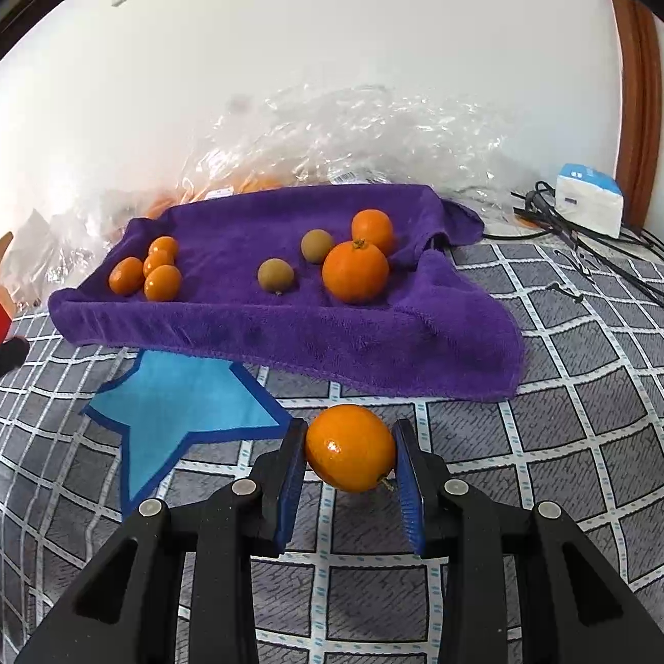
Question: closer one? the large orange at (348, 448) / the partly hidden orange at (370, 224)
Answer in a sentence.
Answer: Looking at the large orange at (348, 448) and the partly hidden orange at (370, 224), the camera sits closer to the large orange.

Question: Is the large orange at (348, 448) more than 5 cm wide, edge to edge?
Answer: No.

